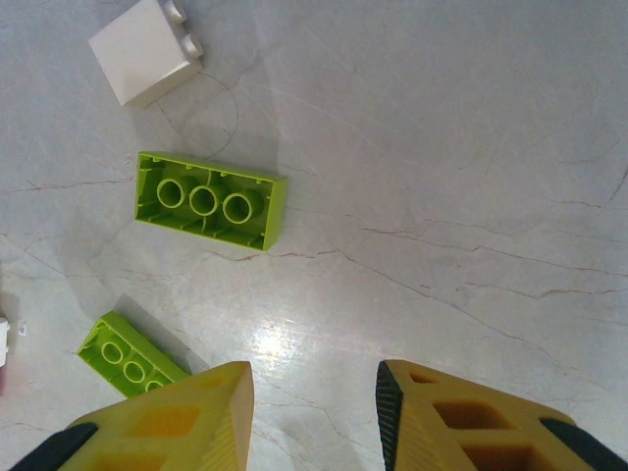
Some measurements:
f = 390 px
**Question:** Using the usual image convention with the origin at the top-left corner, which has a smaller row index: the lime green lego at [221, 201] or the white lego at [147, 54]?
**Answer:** the white lego

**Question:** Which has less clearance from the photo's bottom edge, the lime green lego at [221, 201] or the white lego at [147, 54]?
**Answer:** the lime green lego

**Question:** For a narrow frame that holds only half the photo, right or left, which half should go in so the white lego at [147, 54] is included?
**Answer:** left

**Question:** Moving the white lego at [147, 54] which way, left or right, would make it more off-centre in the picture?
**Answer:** left

